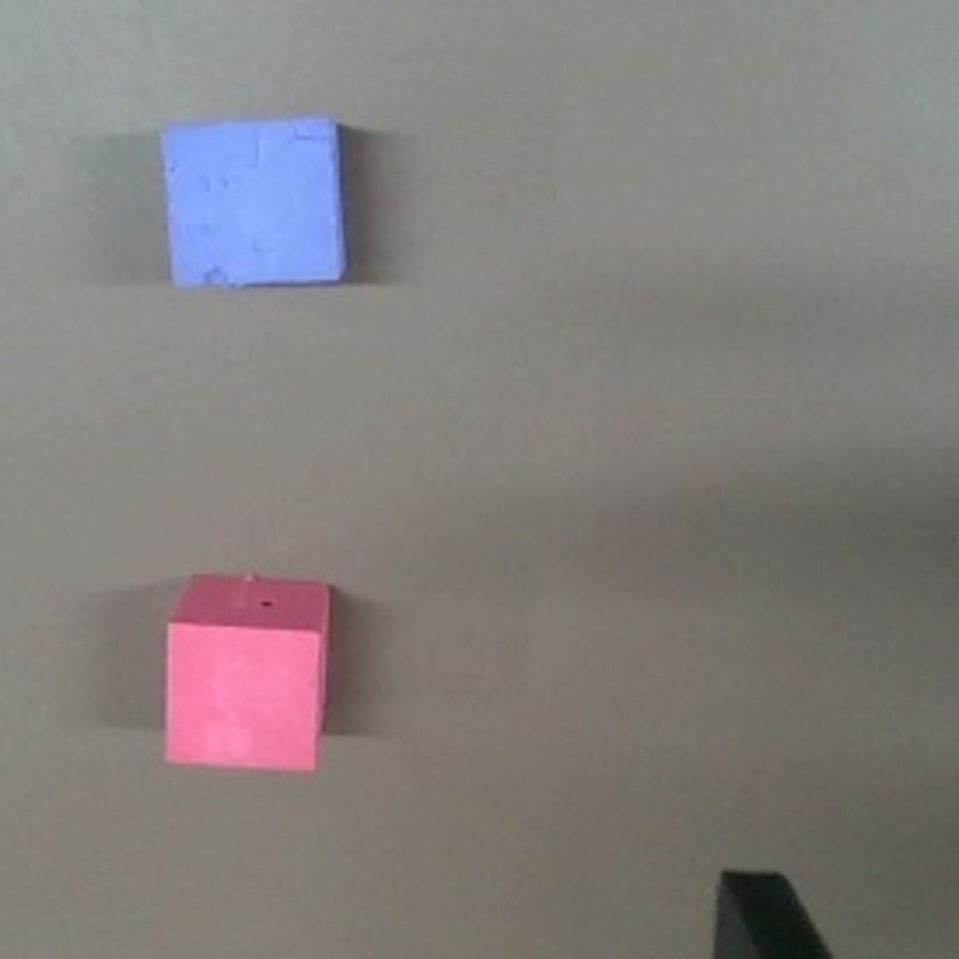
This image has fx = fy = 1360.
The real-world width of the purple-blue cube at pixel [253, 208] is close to 6.3 cm.
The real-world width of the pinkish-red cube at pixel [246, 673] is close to 6.3 cm.
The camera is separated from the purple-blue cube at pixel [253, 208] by 49.2 cm.
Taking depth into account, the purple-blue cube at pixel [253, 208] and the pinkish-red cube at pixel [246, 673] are 17.9 cm apart.
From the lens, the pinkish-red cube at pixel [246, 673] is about 52.8 cm away.
